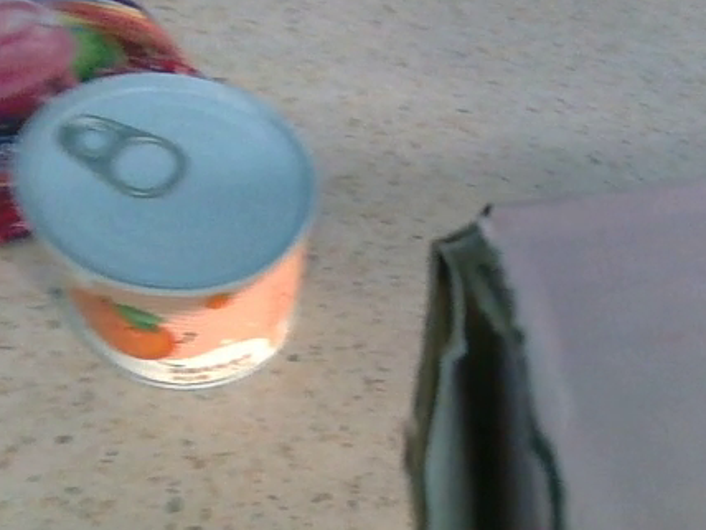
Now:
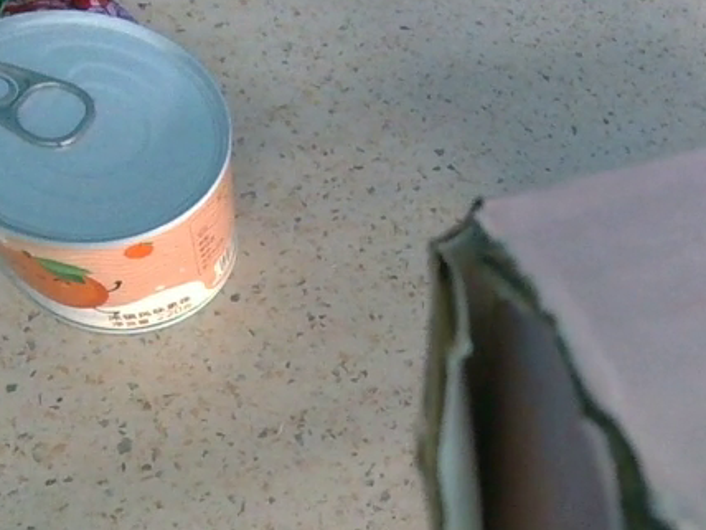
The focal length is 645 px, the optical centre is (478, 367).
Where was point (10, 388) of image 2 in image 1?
[63, 440]
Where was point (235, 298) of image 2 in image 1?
[293, 358]
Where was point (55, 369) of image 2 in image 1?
[110, 421]
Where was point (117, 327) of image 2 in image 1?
[176, 382]
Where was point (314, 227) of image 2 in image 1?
[373, 291]
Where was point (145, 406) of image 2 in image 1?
[198, 465]
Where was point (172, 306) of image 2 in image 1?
[233, 362]
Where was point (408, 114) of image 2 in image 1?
[465, 189]
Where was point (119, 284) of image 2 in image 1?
[188, 336]
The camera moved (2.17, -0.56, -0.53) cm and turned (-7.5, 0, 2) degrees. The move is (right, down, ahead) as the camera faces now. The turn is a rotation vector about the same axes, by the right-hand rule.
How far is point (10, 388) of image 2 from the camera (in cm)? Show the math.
In image 1: (63, 440)
Lens distortion: small
Corrected for the turn = (63, 440) rotated by (7.5, 0, -2) degrees = (67, 370)
Parallax in x = 67 − 10 = 57 px
Pixels from centre = 67 − 478 = -411 px
Depth = (focal length × move right − pixels from centre × move ahead) / parallax = (645 × 2.17 − (-411) × (-0.53)) / 57 = (1399.65 − 217.83) / 57 = 1181.82 / 57 = 20.7 cm
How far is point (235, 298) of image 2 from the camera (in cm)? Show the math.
In image 1: (293, 358)
Lens distortion: small
Corrected for the turn = (293, 358) rotated by (7.5, 0, -2) degrees = (289, 279)
Parallax in x = 289 − 235 = 54 px
Pixels from centre = 289 − 478 = -189 px
Depth = (focal length × move right − pixels from centre × move ahead) / parallax = (645 × 2.17 − (-189) × (-0.53)) / 54 = (1399.65 − 100.17) / 54 = 1299.48 / 54 = 24.1 cm
